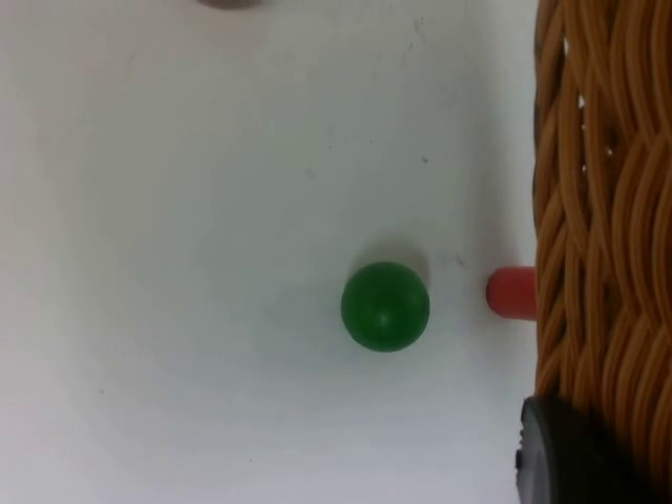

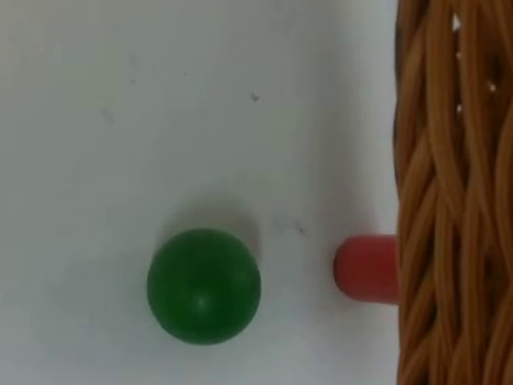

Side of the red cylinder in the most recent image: right.
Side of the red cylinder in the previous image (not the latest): right.
